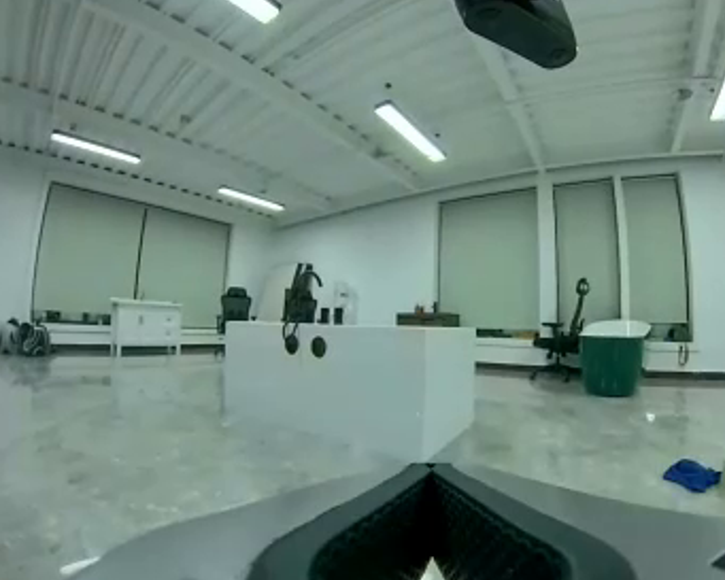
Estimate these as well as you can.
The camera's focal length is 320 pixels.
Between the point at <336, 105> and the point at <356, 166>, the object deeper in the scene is the point at <356, 166>.
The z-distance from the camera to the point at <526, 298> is 3.93 metres.
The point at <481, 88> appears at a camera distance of 2.76 metres.
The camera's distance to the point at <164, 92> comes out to 3.03 metres.
